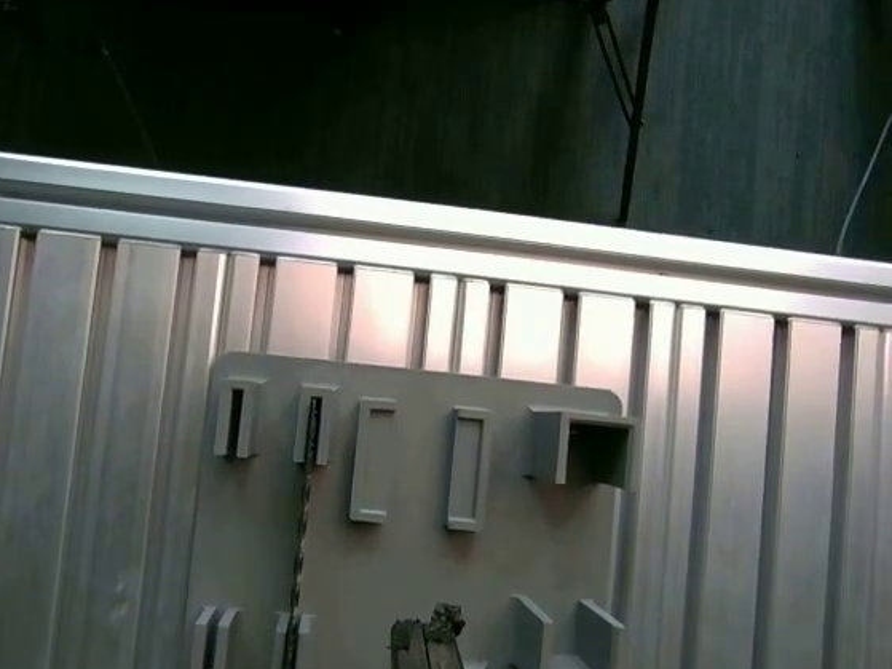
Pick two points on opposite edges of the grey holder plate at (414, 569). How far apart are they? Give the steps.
Real size ≈ 20.8 cm
Opposite edges: (196, 527), (610, 563)
Apparent size = √((610 − 196)² + (563 − 527)²) = 416 px
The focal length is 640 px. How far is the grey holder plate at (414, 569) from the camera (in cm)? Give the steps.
Depth = focal length × real size ÷ apparent size = 640 × 20.8 ÷ 416 = 32.0 cm
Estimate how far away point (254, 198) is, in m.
0.320
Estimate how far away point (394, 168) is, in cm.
115.9
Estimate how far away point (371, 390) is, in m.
0.313
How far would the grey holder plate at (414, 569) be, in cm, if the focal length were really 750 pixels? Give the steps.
Depth = focal length × real size ÷ apparent size = 750 × 20.8 ÷ 416 = 37.5 cm
